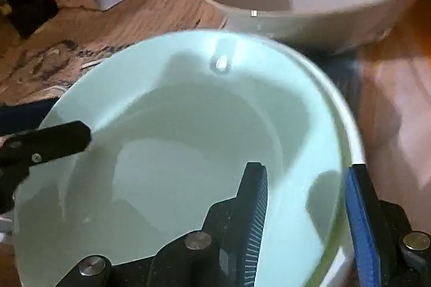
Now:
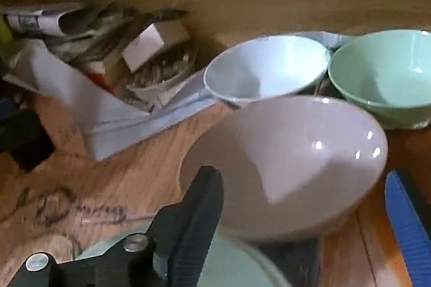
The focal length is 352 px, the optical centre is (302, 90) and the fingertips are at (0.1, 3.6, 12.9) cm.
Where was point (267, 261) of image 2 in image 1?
[306, 60]
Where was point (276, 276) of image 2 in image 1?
[317, 75]
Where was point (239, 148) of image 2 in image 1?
out of view
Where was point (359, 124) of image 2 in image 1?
out of view
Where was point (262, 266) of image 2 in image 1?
[300, 65]
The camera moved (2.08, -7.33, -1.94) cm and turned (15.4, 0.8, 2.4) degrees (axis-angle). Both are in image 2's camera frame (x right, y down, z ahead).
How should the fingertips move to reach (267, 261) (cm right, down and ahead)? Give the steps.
Same point in image 1: (306, 60)
Lens distortion: too large to triangulate
Depth ≈ 20.0 cm
Right of the camera ≈ -2.2 cm
Down from the camera ≈ 10.7 cm
From the fingertips = (right, down, depth) − fingertips = (-2.2, 10.7, 20.0) − (0.1, 3.6, 12.9) = (-2.3, 7.1, 7.1) cm
Would closing now pinch that exact spot? no
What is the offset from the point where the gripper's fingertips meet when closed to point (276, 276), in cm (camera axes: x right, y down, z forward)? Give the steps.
Same point in image 1: (317, 75)
Lens distortion: too large to triangulate
Depth ≈ 19.0 cm
Right of the camera ≈ -1.5 cm
Down from the camera ≈ 11.2 cm
From the fingertips = (right, down, depth) − fingertips = (-1.5, 11.2, 19.0) − (0.1, 3.6, 12.9) = (-1.6, 7.6, 6.1) cm
Would closing now pinch that exact spot? no
